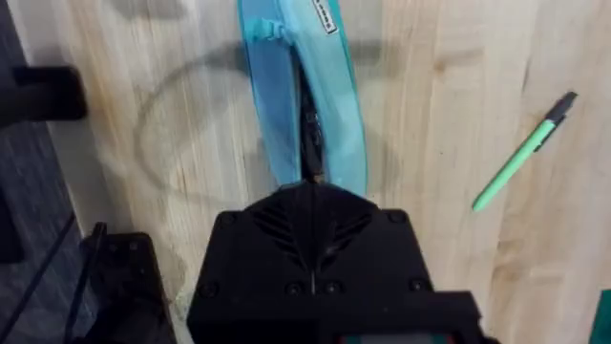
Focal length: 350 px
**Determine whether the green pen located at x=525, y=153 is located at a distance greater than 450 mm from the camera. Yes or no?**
no

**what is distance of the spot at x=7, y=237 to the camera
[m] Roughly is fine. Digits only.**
1.27

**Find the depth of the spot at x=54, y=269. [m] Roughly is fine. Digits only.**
1.33

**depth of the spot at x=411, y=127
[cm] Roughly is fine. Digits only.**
34

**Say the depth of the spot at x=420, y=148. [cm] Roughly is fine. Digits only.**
35

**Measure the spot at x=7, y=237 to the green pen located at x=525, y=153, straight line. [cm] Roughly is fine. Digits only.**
163

